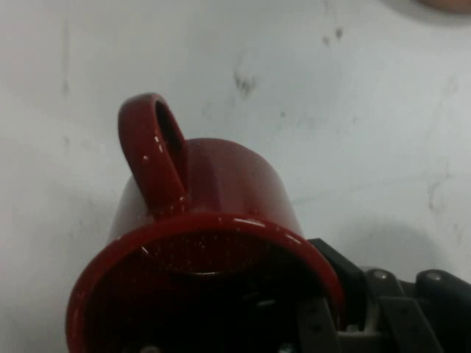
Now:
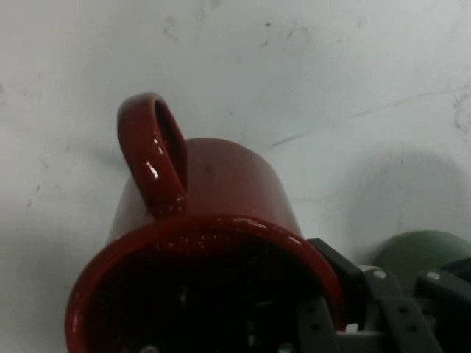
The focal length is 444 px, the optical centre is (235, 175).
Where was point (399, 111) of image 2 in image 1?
[383, 189]
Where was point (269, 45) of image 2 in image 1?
[283, 128]
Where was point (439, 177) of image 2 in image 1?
[415, 247]
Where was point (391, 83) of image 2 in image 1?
[377, 166]
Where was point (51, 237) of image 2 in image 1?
[85, 266]
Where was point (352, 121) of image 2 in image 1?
[345, 193]
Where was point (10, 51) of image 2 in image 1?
[82, 113]
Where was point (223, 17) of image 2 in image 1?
[249, 104]
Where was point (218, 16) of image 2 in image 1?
[246, 103]
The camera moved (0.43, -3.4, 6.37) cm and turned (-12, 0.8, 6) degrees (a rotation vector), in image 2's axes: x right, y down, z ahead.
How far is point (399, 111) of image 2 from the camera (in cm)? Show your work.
In image 1: (383, 189)
Lens distortion: small
With the camera's turn undone = (383, 189) rotated by (12, -0.8, -6) degrees = (375, 80)
Parallax in y = 80 - 111 = -31 px
Pixels from centre = 80 - 175 = -95 px
Depth = (focal length * move down - pixels from centre * move ahead) / parallax = (444 * (-3.4) - (-95) * 6.37) / (-31) = (-1509.6 - (-605.15)) / (-31) = -904.45 / (-31) = 29.2 cm
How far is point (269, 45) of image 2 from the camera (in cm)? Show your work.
In image 1: (283, 128)
Lens distortion: small
With the camera's turn undone = (283, 128) rotated by (12, -0.8, -6) degrees = (268, 26)
Parallax in y = 26 - 45 = -19 px
Pixels from centre = 26 - 175 = -149 px
Depth = (focal length * move down - pixels from centre * move ahead) / parallax = (444 * (-3.4) - (-149) * 6.37) / (-19) = (-1509.6 - (-949.13)) / (-19) = -560.47 / (-19) = 29.5 cm
